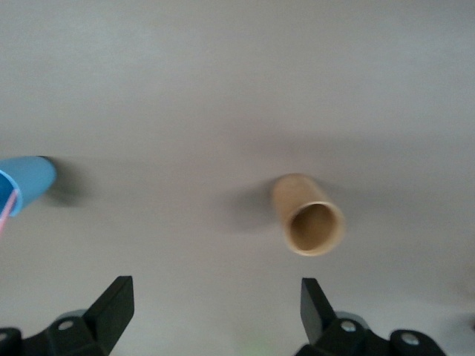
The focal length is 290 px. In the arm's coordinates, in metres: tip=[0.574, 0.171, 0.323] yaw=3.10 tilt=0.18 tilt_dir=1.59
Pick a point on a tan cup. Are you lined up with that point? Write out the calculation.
Tan cup: pixel (312, 222)
Going straight down, the gripper lands at: (228, 157)
Error right in the picture ≈ 0.135 m
Error up in the picture ≈ -0.098 m
Picture right, in the arm's axes = (cos(yaw), sin(yaw)) = (cos(3.10), sin(3.10)) = (-0.999, 0.042)
Picture up, in the arm's axes = (-sin(yaw), cos(yaw)) = (-0.042, -0.999)
Move = error right · picture right + error up · picture up = 0.135 · (-0.999, 0.042) + (-0.098) · (-0.042, -0.999) = (-0.131, 0.104) m
Target = tip + move = (0.574, 0.171) + (-0.131, 0.104) = (0.443, 0.275) m
Distance to move = √((-0.131)² + 0.104²) = 0.167 m
Lined up (within 0.02 m)? 0.167 ≥ 0.02, so no
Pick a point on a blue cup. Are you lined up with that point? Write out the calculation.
Blue cup: pixel (30, 174)
Going straight down, the gripper lands at: (228, 157)
Error right in the picture ≈ -0.289 m
Error up in the picture ≈ -0.007 m
Picture right, in the arm's axes = (cos(yaw), sin(yaw)) = (cos(3.10), sin(3.10)) = (-0.999, 0.042)
Picture up, in the arm's axes = (-sin(yaw), cos(yaw)) = (-0.042, -0.999)
Move = error right · picture right + error up · picture up = -0.289 · (-0.999, 0.042) + (-0.007) · (-0.042, -0.999) = (0.289, -0.005) m
Target = tip + move = (0.574, 0.171) + (0.289, -0.005) = (0.863, 0.166) m
Distance to move = √(0.289² + (-0.005)²) = 0.289 m
Lined up (within 0.02 m)? 0.289 ≥ 0.02, so no
